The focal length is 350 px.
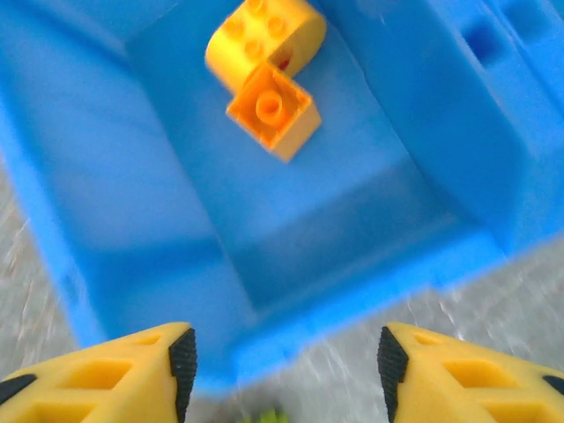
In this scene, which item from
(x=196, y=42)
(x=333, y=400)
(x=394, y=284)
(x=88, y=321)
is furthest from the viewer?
(x=196, y=42)

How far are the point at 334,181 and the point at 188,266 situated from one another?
0.10 metres

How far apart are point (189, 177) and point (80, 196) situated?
0.303 feet

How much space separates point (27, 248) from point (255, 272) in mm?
179

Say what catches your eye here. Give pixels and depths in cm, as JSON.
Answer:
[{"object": "bin", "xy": [106, 177], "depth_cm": 15.3}, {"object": "square orange brick", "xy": [271, 112], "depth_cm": 17.5}]

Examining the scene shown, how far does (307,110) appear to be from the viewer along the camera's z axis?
0.17 meters

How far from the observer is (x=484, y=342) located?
0.608ft

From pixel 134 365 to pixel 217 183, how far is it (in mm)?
159

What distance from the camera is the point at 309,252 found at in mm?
205

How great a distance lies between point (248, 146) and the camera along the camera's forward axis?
0.21 meters

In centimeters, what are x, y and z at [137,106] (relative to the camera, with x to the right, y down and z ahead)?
(-9.3, -6.4, 21.5)

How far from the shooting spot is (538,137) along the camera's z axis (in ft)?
0.27

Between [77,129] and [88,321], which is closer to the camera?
[88,321]

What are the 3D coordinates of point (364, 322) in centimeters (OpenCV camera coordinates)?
(4.6, 6.6, 20.0)

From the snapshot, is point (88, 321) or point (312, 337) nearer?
point (88, 321)

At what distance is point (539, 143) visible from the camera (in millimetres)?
83

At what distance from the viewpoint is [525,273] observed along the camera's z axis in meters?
0.18

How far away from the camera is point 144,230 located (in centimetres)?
15.8
